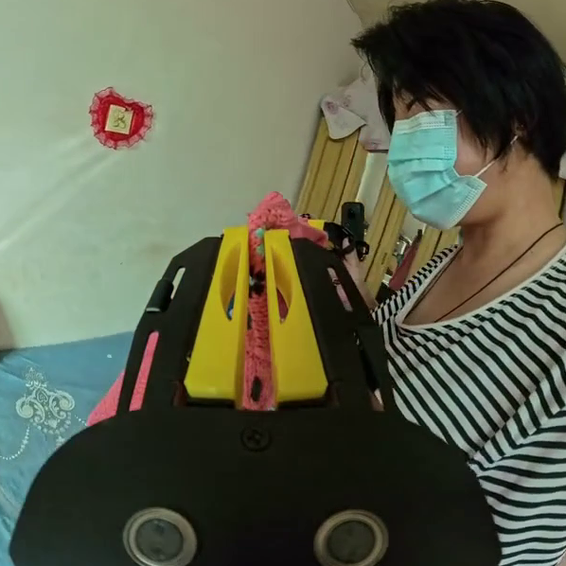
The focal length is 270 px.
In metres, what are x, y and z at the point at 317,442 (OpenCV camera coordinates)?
(0.008, 0.035, 0.053)

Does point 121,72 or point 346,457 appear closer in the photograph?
point 346,457

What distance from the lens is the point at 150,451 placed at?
0.154ft

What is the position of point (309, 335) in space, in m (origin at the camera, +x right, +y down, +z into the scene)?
(0.008, 0.016, 0.081)

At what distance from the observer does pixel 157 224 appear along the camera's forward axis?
3.311 ft

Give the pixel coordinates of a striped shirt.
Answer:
(537, 380)

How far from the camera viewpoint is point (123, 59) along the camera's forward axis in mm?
564

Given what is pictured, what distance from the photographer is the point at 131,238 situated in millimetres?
932

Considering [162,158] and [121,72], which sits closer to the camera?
[121,72]

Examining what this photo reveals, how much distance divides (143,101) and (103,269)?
65.3cm

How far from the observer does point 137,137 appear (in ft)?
2.513

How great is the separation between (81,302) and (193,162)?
0.748 m

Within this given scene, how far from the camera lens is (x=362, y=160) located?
169.8cm

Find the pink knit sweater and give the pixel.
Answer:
(273, 215)

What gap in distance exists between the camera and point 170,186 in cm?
98.0

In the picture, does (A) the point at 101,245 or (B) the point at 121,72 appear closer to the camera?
(B) the point at 121,72

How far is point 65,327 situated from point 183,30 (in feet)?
4.129

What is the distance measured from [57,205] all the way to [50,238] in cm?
11.4

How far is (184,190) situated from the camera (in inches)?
41.05
